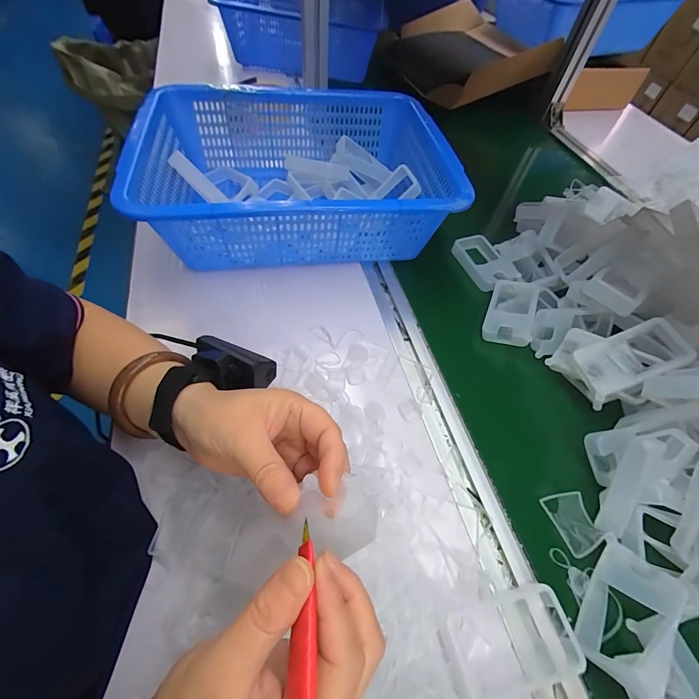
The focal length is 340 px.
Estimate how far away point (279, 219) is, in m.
0.412
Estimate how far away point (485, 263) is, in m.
0.487
